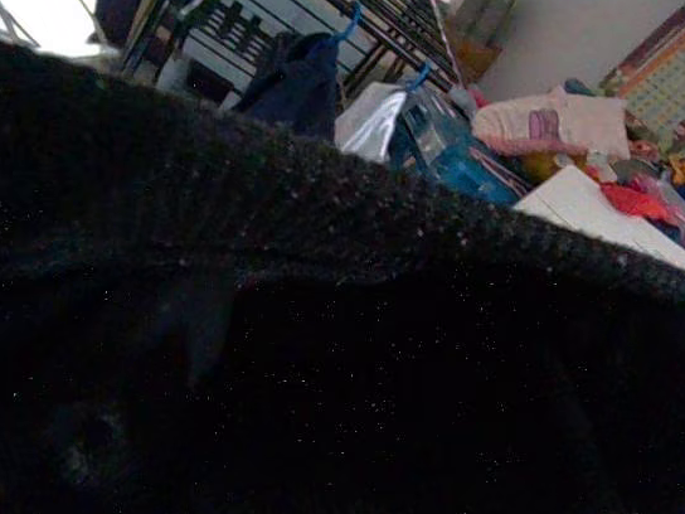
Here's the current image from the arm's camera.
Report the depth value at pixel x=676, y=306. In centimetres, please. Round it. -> I'd estimate 6 cm.
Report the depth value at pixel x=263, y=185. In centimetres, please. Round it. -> I'd estimate 4 cm.
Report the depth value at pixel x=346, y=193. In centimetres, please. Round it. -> I'd estimate 5 cm.
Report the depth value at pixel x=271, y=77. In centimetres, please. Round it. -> I'd estimate 78 cm.
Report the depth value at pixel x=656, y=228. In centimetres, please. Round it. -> I'd estimate 93 cm.
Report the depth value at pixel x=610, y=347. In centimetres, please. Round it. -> I'd estimate 7 cm.
